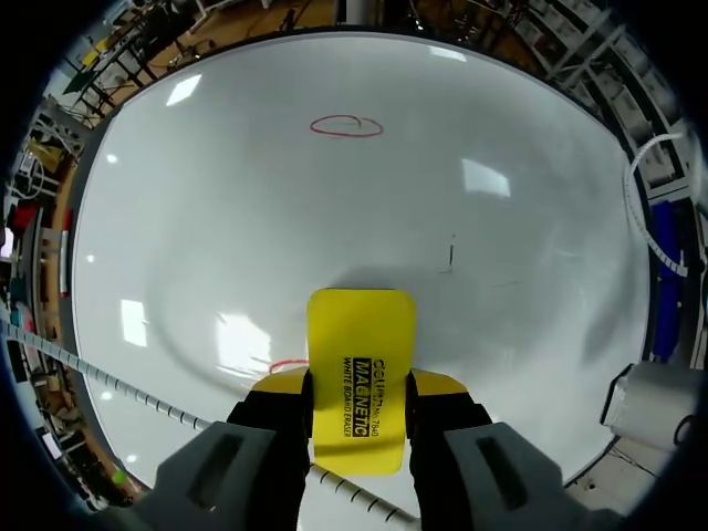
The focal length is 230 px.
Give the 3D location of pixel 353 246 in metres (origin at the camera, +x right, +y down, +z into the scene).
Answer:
(-0.004, -0.014, 0.136)

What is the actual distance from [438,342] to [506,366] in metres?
0.062

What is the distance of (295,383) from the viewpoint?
0.081m

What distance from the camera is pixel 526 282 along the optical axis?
0.138 meters

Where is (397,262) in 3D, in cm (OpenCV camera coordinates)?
(2.2, -0.5, 13.6)

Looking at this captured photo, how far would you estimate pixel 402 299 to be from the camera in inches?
3.83

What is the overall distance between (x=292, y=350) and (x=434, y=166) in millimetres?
149

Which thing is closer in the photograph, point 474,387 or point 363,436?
point 363,436

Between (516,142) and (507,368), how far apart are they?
0.184 m

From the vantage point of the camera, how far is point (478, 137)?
0.470ft

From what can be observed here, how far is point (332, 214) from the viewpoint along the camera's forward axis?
0.447ft

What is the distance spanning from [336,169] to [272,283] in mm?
81

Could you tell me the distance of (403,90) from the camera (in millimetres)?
144

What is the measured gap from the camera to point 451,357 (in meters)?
0.133

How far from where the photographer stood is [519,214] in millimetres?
140

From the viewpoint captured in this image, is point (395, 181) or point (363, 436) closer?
point (363, 436)

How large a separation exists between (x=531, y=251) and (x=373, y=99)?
166mm

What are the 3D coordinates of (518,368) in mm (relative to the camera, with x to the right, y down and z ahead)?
(118, 74, 134)

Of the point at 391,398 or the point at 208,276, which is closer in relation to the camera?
the point at 391,398

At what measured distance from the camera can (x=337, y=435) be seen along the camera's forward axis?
0.290 ft

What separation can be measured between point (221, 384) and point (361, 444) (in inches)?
4.10
